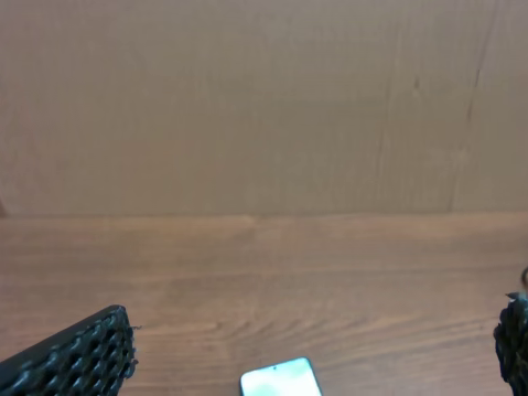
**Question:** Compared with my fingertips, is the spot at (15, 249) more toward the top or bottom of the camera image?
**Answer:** The spot at (15, 249) is nearer the top of the camera image than the fingertips.

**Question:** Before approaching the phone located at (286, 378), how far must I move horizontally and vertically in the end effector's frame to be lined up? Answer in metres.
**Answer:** Go 0.019 m left and 0.252 m down.

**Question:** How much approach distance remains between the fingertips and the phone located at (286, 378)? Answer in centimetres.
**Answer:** 17.4 cm in the pointing direction.

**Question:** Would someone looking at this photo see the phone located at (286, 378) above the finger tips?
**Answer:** No.

